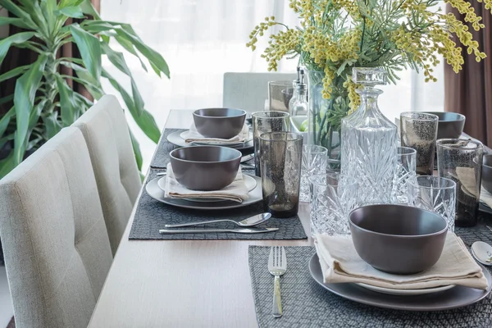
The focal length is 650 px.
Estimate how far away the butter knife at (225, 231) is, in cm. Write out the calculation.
Edge pixels: (158, 231), (277, 230)
Actual span across the line of sight ≈ 22.1 cm
Apparent span = √((277 − 158)² + (231 − 230)²) = 119 px
Depth = focal length × actual span ÷ apparent span = 650 × 22.1 ÷ 119 = 120.7 cm
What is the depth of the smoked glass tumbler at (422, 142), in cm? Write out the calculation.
Edge pixels: (419, 112), (419, 174)
Actual span across the line of sight ≈ 14.0 cm
Apparent span = 174 − 112 = 62 px
Depth = focal length × actual span ÷ apparent span = 650 × 14.0 ÷ 62 = 146.8 cm
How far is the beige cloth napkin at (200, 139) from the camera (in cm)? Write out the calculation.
Edge pixels: (181, 133), (249, 133)
Actual span across the line of sight ≈ 19.4 cm
Apparent span = 249 − 181 = 68 px
Depth = focal length × actual span ÷ apparent span = 650 × 19.4 ÷ 68 = 185.4 cm
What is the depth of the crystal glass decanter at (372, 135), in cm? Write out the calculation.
Edge pixels: (369, 67), (369, 203)
Actual span across the line of sight ≈ 27.2 cm
Apparent span = 203 − 67 = 136 px
Depth = focal length × actual span ÷ apparent span = 650 × 27.2 ÷ 136 = 130.0 cm
